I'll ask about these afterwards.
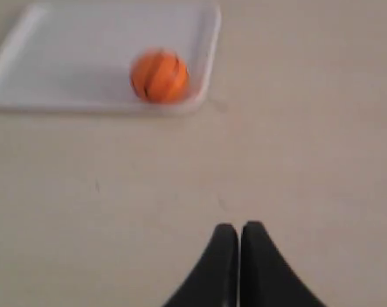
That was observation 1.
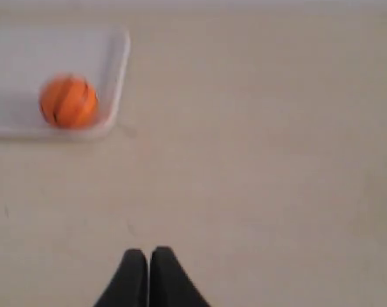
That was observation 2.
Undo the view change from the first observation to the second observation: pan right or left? Left
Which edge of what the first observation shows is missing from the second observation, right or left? Left
